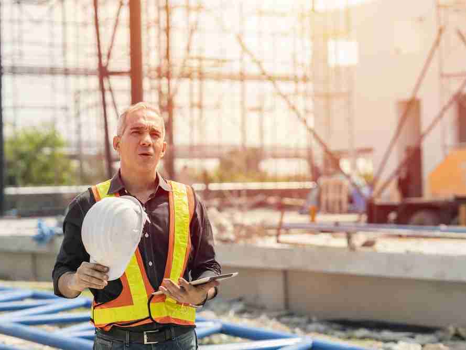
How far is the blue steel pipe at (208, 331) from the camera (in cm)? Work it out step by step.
Opposite edges: (196, 332), (221, 323)
Actual size ≈ 17.1 cm
Apparent size = √((221 - 196)² + (332 - 323)²) = 27 px
Focal length ≈ 720 px
Depth = focal length × actual size / apparent size = 720 × 17.1 / 27 = 456.0 cm
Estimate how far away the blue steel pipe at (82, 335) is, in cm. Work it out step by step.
Opposite edges: (70, 335), (95, 335)
Actual size ≈ 15.3 cm
Apparent size = 95 - 70 = 25 px
Depth = focal length × actual size / apparent size = 720 × 15.3 / 25 = 440.6 cm
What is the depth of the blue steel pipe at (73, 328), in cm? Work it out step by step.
Opposite edges: (56, 331), (93, 325)
Actual size ≈ 25.2 cm
Apparent size = √((93 - 56)² + (331 - 325)²) = 37 px
Depth = focal length × actual size / apparent size = 720 × 25.2 / 37 = 490.4 cm
